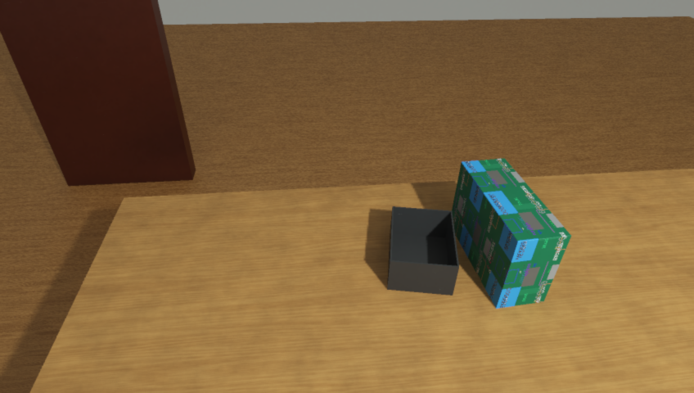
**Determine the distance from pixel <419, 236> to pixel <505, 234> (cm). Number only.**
25

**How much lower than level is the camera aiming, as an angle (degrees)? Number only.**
37

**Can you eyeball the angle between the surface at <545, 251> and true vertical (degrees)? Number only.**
0

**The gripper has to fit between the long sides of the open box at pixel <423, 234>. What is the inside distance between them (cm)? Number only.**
12

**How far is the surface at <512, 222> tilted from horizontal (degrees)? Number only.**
0

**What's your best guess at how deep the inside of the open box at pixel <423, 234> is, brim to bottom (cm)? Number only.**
7

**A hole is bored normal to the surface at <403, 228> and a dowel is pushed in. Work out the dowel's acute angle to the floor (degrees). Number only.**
0

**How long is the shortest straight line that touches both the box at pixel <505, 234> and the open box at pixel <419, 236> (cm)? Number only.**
2

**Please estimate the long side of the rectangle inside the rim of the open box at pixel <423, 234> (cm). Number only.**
16

